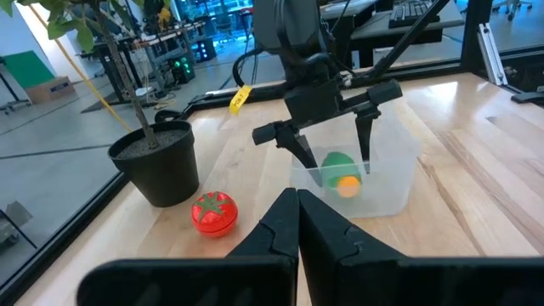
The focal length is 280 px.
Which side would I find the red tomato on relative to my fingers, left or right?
left
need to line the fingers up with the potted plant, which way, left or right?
left
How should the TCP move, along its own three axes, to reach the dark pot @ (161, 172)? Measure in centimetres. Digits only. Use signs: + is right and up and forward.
(-16.3, -9.3, 24.5)
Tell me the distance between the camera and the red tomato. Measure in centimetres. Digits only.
31.9
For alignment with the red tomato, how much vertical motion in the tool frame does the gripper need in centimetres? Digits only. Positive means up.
-11.4
